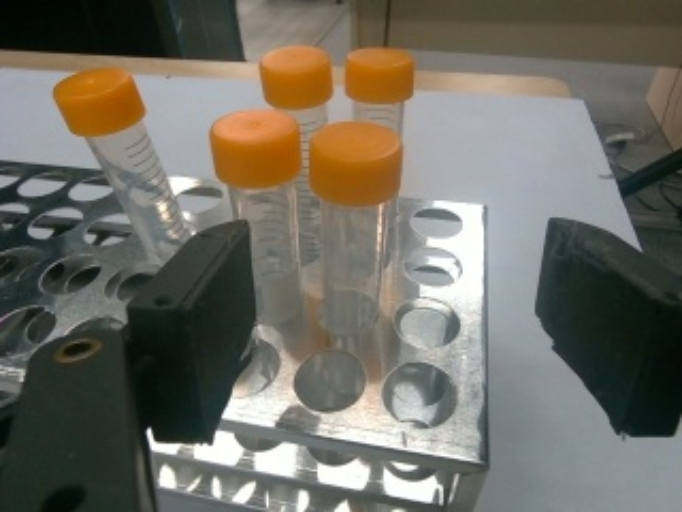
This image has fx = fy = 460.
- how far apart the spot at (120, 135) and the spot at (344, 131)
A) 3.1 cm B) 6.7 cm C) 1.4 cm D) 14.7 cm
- B
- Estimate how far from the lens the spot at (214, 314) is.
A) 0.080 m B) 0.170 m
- A
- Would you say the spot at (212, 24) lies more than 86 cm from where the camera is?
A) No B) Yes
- B
